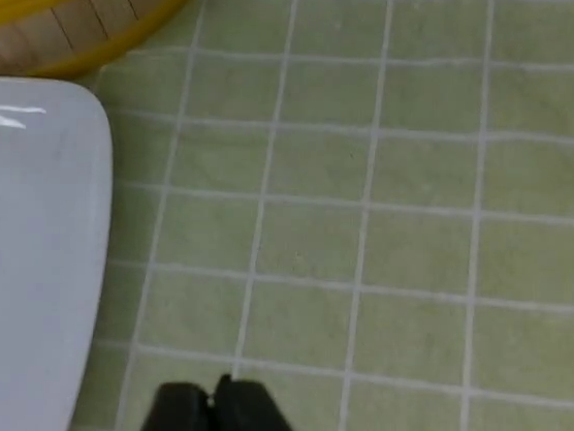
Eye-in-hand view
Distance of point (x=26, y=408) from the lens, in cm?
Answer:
That's 40.1cm.
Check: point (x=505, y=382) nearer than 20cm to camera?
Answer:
No.
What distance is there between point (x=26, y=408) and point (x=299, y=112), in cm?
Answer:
Straight line: 18.9cm.
